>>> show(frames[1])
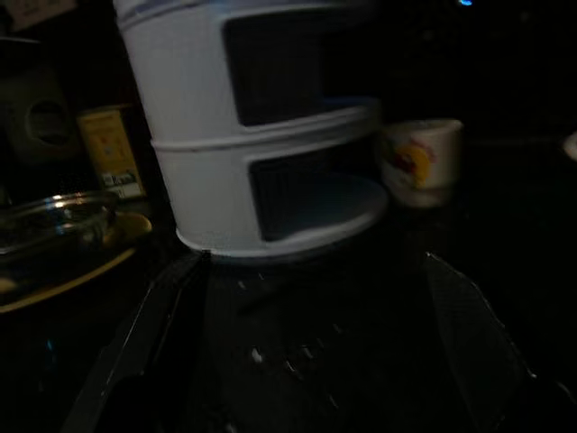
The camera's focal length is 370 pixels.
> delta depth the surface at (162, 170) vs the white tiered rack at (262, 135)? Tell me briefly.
77 mm behind.
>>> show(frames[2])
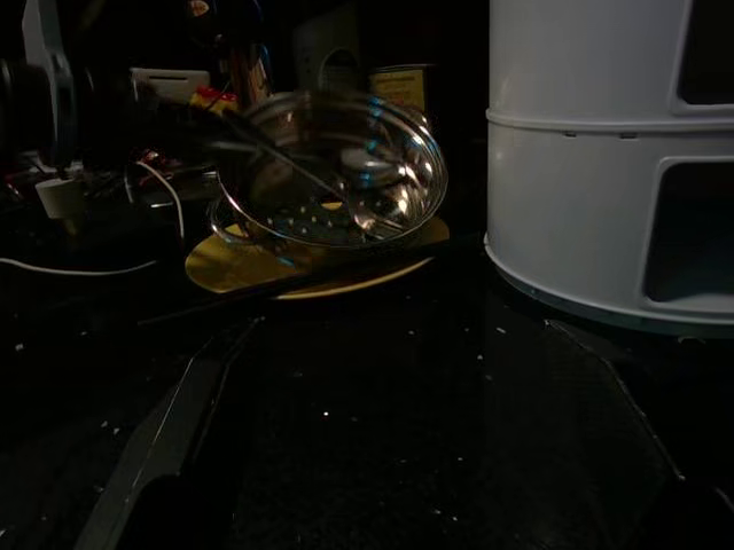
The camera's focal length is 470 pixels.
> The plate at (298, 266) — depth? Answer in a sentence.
I'd estimate 339 mm.
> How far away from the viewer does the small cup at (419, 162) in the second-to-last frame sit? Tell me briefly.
Close to 370 mm.
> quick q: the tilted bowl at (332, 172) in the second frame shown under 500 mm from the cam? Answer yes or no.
yes
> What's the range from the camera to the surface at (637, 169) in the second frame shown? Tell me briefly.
Depth: 225 mm.
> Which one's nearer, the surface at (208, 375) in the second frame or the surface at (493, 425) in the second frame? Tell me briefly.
Closer: the surface at (208, 375) in the second frame
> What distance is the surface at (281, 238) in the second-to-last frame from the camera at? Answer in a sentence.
Its depth is about 331 mm.
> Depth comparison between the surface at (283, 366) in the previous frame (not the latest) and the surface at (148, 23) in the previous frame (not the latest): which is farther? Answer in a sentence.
The more distant is the surface at (148, 23) in the previous frame (not the latest).
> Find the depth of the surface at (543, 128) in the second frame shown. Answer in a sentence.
It's roughly 258 mm from the lens.
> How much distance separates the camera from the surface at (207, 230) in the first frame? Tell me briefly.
333 mm from the camera.
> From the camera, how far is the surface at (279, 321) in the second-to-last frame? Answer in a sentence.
The depth is 253 mm.
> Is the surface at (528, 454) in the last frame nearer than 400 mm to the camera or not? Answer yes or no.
yes
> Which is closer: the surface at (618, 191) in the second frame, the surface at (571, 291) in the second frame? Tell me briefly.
Going with the surface at (618, 191) in the second frame.
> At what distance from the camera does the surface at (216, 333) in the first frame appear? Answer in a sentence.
It's 252 mm away.
